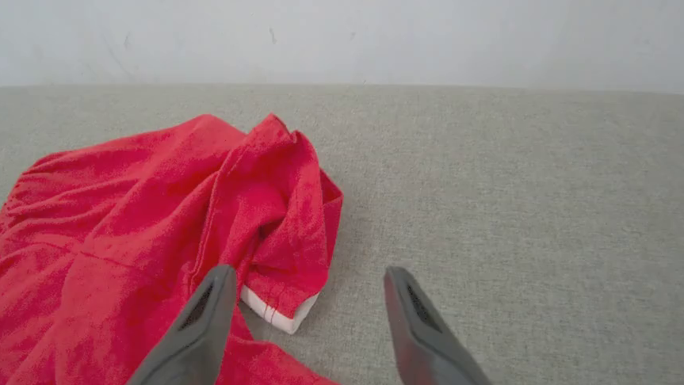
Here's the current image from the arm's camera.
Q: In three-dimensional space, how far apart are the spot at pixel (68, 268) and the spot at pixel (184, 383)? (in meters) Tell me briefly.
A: It comes to 0.180 m.
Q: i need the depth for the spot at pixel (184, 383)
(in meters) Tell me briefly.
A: I'd estimate 0.067 m.
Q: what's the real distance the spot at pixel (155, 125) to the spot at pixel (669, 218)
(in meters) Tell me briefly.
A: About 0.386 m, straight-line.
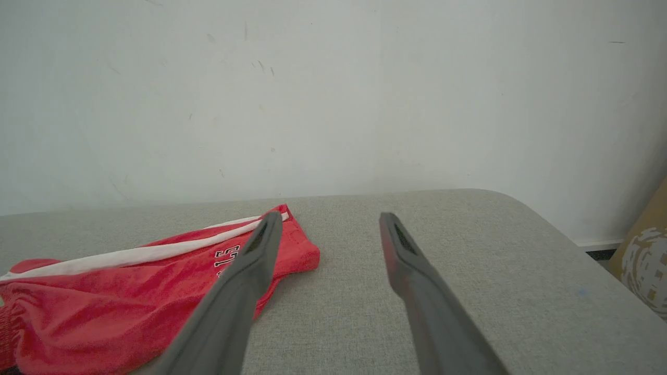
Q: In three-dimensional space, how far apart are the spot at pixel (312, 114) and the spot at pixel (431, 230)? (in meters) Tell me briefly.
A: It comes to 0.323 m.
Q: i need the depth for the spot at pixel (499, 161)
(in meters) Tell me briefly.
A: I'd estimate 0.563 m.
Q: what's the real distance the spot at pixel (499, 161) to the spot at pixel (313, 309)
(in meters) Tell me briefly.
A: About 0.545 m, straight-line.
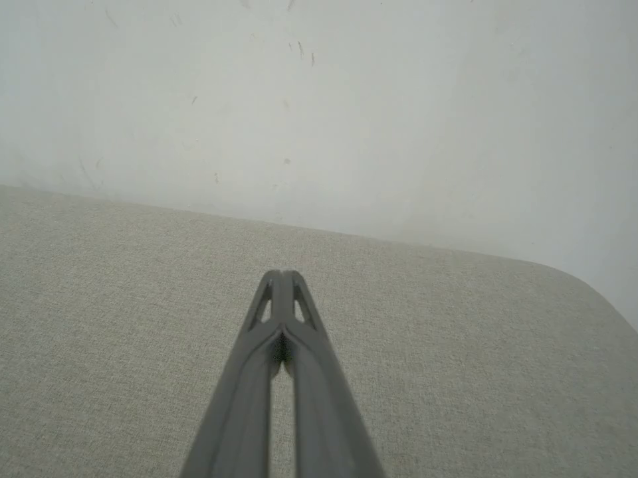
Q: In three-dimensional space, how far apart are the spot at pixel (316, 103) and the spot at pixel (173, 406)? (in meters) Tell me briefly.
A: It comes to 0.441 m.
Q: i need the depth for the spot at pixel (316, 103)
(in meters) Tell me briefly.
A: I'd estimate 0.499 m.
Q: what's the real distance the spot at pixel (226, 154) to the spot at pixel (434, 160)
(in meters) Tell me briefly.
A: About 0.334 m, straight-line.
